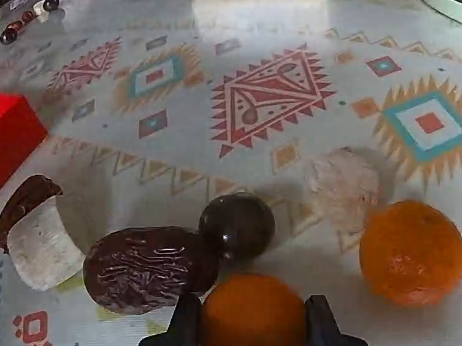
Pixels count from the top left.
Operator: In the camera's view, should the gripper head left or right to get from the pale fuzzy fruit seen at (342, 182) to the small orange seen at (253, 327)?
Robot: left
Operator: If objects in the photo were listed from top to bottom, which of the small orange seen at (253, 327) or the brown-capped mushroom would come later?
Robot: the small orange
Operator: In a mirror-image copy of this picture, where would the wrinkled dark date be relative to the brown-capped mushroom: right or left?
Robot: left
Operator: If the wrinkled dark date tows the pale fuzzy fruit seen at (342, 182) behind it, which way is the pair heading in the image, left or right?
Robot: left
Operator: Would the brown-capped mushroom be on the right or left hand side of a person looking over the camera's shoulder?
Robot: left
